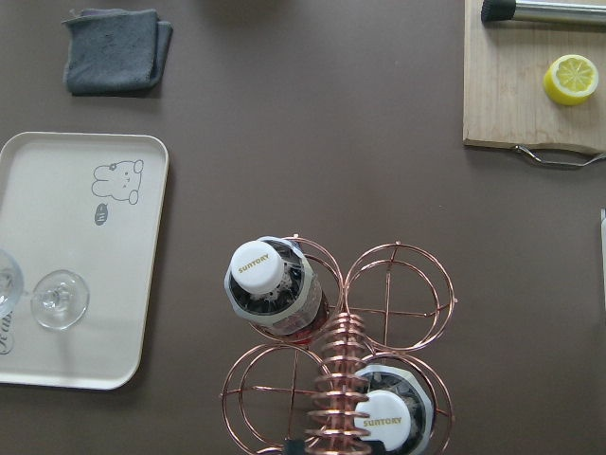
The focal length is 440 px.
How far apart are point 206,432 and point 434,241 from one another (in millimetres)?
339

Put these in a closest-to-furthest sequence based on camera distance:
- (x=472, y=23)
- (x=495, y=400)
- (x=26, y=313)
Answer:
(x=495, y=400), (x=26, y=313), (x=472, y=23)

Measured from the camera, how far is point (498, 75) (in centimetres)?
56.0

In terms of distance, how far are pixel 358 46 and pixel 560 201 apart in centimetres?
32.4

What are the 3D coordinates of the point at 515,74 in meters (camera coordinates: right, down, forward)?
(0.269, -0.198, 0.558)

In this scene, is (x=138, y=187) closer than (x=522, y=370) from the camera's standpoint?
No

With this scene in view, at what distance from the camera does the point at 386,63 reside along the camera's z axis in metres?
0.586

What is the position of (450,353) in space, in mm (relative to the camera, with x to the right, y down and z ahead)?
(165, 138, 496)

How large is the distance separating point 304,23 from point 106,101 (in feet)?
0.947

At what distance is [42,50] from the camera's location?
0.612 meters

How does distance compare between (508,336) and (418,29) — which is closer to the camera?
(508,336)

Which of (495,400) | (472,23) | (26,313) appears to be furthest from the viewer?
(472,23)

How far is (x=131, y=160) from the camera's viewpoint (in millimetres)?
565

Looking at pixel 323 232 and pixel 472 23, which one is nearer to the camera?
pixel 323 232

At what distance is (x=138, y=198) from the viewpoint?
55.2 cm

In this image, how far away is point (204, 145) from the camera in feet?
1.864

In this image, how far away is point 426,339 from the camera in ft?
1.642

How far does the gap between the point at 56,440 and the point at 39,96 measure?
43.7 centimetres

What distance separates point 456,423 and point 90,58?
64.6 cm

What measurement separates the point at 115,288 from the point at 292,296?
0.311 meters

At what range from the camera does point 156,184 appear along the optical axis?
0.556 m

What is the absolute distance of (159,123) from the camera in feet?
1.896

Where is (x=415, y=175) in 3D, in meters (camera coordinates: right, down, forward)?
(0.139, -0.067, 0.547)
